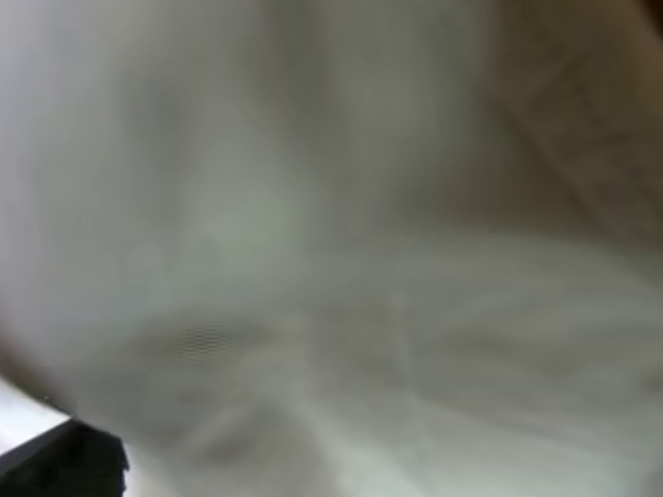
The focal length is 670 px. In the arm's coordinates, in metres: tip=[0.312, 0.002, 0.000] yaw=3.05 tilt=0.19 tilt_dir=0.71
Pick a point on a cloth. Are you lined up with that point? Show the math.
Cloth: at (398, 313)
Spot straight below the gripper: (438, 405)
Gap right in the image ≈ -0.006 m
Gap up in the image ≈ 0.018 m
Image right, in the arm's axes = (cos(yaw), sin(yaw)) = (cos(3.05), sin(3.05)) = (-0.996, 0.091)
Image up, in the arm's axes = (-sin(yaw), cos(yaw)) = (-0.091, -0.996)
Move = gap right * image right + gap up * image up = -0.006 * (-0.996, 0.091) + 0.018 * (-0.091, -0.996) = (0.004, -0.018) m
Target = tip + move = (0.312, 0.002) + (0.004, -0.018) = (0.316, -0.016) m
Length of the move = sqrt(0.004^2 + (-0.018)^2) = 0.018 m
Lined up (within 0.02 m)? 0.018 < 0.02, so yes
